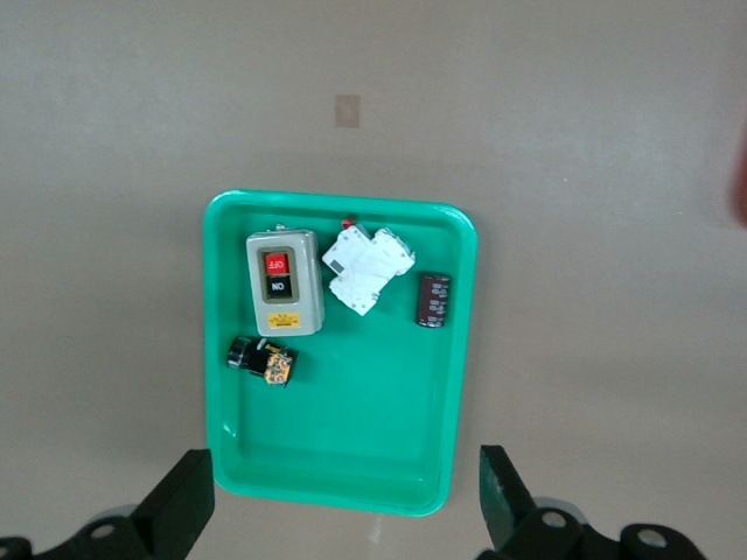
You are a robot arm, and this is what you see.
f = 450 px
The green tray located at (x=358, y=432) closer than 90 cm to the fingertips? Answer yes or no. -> yes
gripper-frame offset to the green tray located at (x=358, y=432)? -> 1.0 cm to the left, 12.9 cm down, 32.3 cm forward
